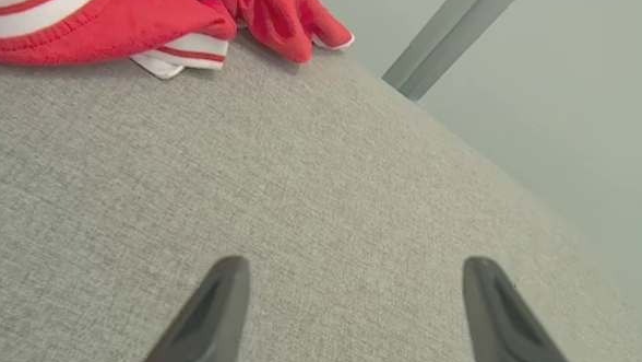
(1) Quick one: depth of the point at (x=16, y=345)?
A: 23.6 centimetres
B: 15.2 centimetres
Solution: B
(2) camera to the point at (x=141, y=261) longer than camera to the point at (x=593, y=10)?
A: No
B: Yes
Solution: A
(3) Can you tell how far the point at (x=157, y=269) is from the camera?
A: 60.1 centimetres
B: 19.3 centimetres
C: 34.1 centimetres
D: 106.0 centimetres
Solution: B
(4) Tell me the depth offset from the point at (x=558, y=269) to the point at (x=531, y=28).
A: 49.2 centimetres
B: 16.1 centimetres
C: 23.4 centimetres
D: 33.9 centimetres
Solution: D
